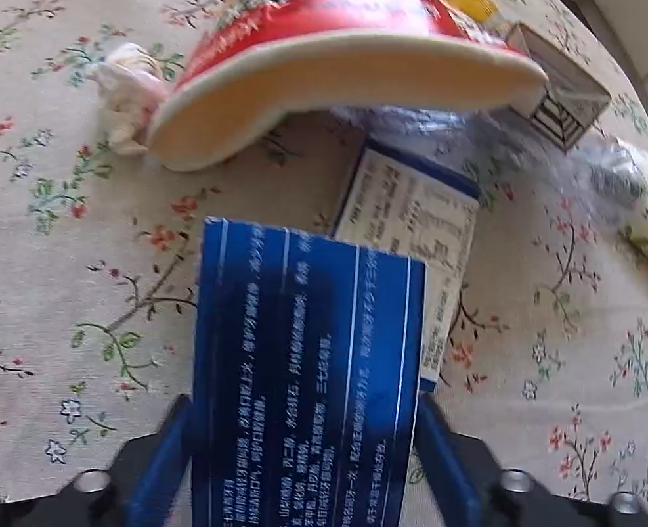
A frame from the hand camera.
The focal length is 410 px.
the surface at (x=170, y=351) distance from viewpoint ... 5.3 inches
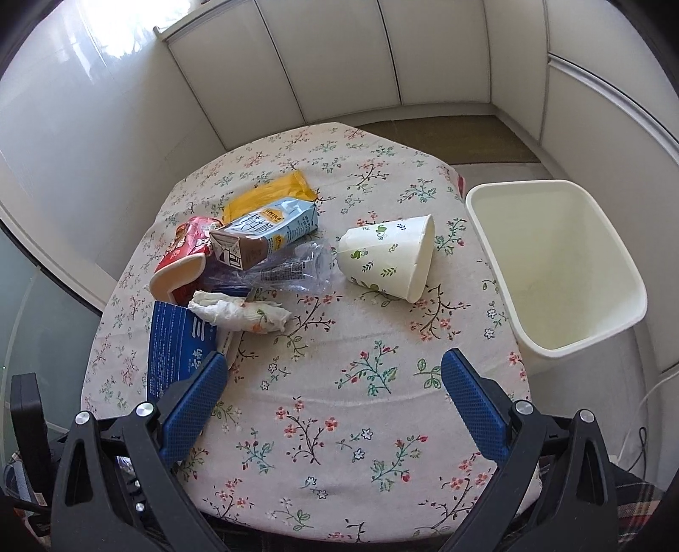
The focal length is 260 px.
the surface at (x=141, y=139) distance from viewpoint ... 22.1 inches
